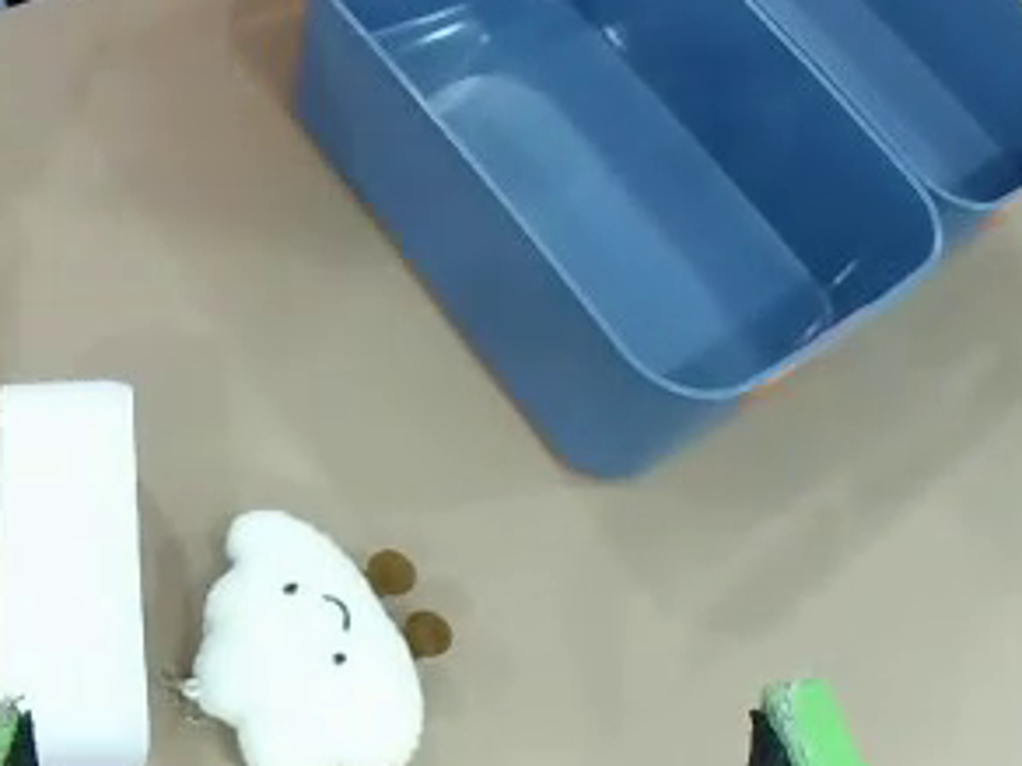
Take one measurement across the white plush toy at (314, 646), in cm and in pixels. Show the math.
Physical span: about 7.1 cm
Edge pixels: (226, 722), (375, 594)
Apparent span = sqrt((375 - 226)^2 + (722 - 594)^2) = 196 px
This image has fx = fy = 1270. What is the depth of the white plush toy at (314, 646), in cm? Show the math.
Distance from the camera = focal length * physical span / apparent span = 1270 * 7.1 / 196 = 46.0 cm
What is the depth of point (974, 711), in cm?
53.8
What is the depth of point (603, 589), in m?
0.525
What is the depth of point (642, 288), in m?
0.601
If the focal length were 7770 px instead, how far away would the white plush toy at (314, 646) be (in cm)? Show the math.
Distance from the camera = focal length * physical span / apparent span = 7770 * 7.1 / 196 = 281.5 cm
